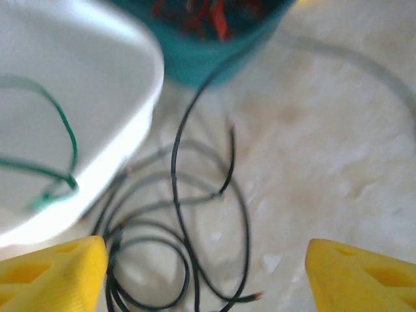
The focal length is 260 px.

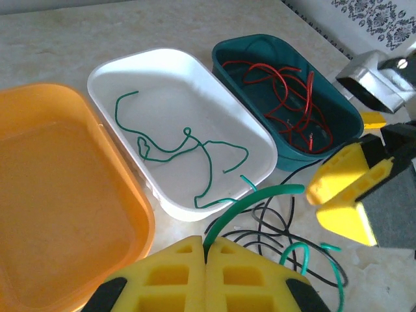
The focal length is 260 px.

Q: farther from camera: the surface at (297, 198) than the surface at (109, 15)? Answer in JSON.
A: {"estimate": false}
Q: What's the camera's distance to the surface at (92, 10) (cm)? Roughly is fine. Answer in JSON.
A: {"estimate_cm": 49}
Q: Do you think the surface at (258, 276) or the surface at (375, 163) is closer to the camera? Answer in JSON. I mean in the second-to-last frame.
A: {"estimate": "surface at (258, 276)"}
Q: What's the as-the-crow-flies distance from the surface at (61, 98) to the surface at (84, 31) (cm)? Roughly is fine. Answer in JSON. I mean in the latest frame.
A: {"estimate_cm": 22}
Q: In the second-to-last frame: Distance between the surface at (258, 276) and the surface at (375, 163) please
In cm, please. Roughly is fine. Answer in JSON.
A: {"estimate_cm": 15}
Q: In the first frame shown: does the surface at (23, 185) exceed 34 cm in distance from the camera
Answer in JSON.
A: {"estimate": false}
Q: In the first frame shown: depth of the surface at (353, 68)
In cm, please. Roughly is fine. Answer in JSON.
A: {"estimate_cm": 27}
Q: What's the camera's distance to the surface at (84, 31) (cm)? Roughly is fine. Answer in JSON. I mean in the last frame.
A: {"estimate_cm": 46}
